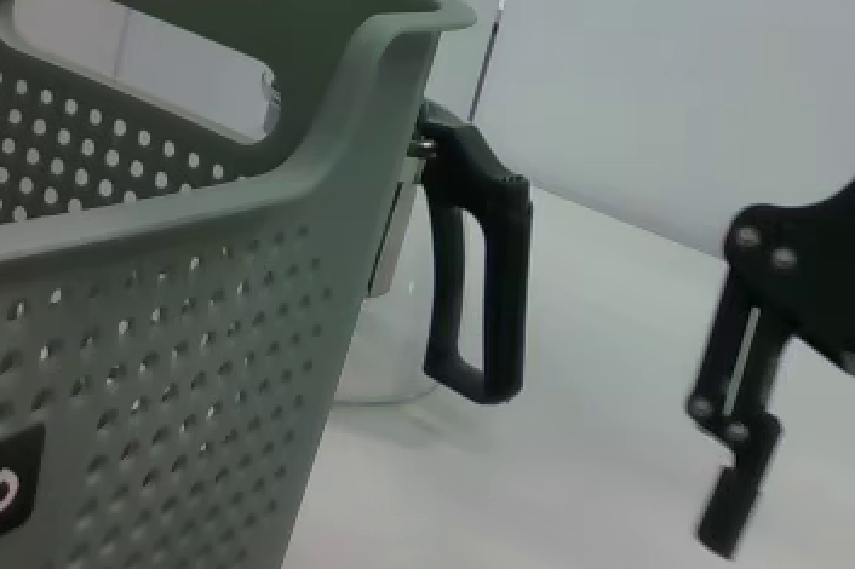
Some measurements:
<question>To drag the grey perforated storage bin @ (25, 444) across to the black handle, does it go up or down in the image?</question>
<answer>up</answer>
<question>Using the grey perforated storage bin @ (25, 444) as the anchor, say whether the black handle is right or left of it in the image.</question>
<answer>right</answer>
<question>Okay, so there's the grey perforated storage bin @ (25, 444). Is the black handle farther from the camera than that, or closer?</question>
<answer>farther</answer>
